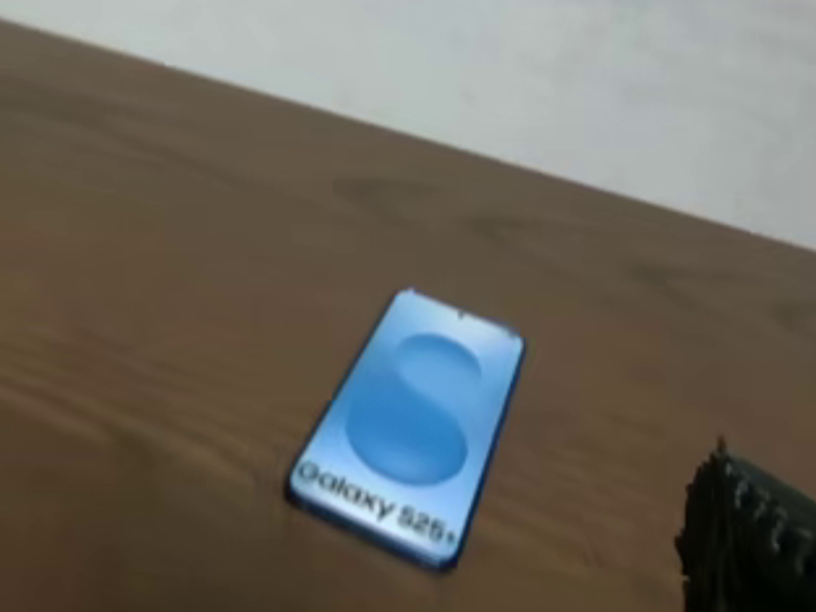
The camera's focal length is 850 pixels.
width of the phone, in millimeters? 72 mm
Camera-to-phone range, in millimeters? 363 mm
